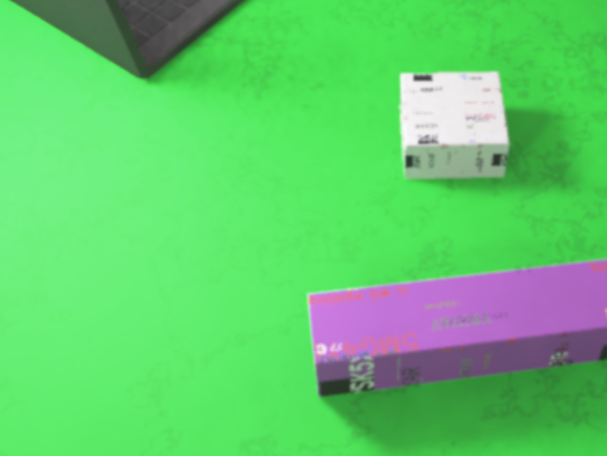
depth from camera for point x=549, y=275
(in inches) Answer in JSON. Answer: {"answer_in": 22.7}
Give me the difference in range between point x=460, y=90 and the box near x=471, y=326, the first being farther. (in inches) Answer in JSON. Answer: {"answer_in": 4.3}
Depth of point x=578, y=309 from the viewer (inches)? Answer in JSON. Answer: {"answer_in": 22.2}
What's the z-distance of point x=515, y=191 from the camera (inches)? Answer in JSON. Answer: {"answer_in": 26.1}
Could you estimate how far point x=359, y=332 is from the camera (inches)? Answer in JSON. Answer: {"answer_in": 22.2}
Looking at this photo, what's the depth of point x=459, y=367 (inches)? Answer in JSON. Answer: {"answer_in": 22.6}
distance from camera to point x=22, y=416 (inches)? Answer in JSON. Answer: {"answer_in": 23.3}
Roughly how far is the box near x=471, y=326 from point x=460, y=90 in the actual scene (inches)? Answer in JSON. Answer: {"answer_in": 7.3}
